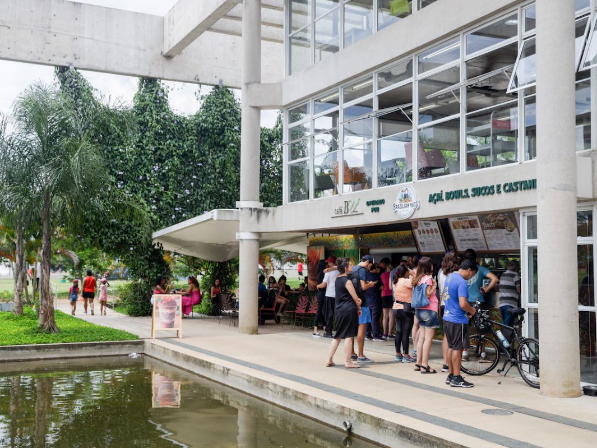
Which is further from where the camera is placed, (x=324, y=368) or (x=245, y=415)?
(x=324, y=368)

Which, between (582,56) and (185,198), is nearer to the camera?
(582,56)

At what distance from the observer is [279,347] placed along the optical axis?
13342 mm

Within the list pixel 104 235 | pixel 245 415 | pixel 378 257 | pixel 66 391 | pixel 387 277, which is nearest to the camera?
pixel 245 415

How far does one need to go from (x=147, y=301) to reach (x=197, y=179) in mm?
4809

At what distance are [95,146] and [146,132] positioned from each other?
799 centimetres

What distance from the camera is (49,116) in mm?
14810

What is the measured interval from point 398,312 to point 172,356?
4.44 m

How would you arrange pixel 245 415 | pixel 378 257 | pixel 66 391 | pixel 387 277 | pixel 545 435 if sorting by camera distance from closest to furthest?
pixel 545 435
pixel 245 415
pixel 66 391
pixel 387 277
pixel 378 257

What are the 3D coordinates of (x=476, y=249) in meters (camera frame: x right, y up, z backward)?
(3.50, -0.51, -13.29)

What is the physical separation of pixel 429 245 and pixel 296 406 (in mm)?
6922

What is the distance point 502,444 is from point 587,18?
20.1 ft

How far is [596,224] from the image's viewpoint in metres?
8.57

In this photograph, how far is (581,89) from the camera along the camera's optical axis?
29.5ft

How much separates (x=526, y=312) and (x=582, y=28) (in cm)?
400

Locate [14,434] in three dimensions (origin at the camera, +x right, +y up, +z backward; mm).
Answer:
(-3061, -2268, -7247)

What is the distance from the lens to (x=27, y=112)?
582 inches

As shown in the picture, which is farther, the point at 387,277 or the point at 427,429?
the point at 387,277

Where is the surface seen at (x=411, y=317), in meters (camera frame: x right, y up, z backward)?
(1.83, -1.52, -10.93)

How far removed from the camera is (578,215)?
28.9 feet

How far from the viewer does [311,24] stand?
16.1 m

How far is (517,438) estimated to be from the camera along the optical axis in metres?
6.16

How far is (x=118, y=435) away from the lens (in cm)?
723
